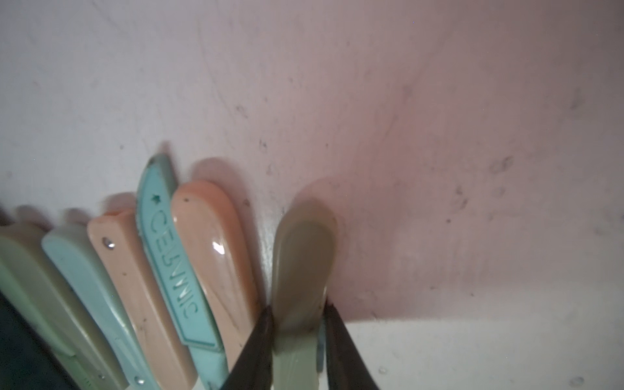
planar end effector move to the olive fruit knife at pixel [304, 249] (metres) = left: 0.001 / up: 0.039
